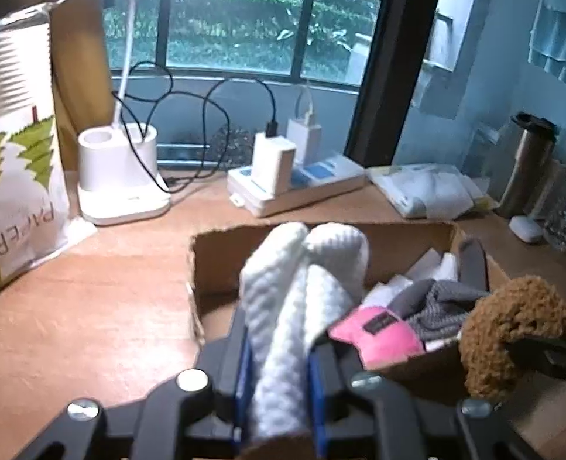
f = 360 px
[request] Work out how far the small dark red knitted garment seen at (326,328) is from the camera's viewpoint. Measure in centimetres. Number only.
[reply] No small dark red knitted garment in this image
